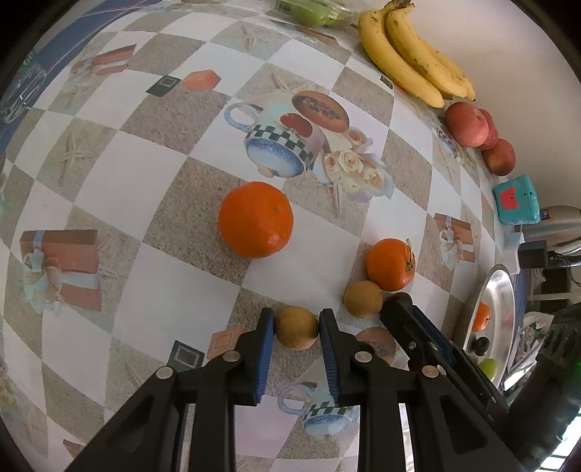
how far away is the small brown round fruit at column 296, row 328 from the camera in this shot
About 0.112 m.

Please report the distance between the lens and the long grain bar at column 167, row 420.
I can't spot any long grain bar.

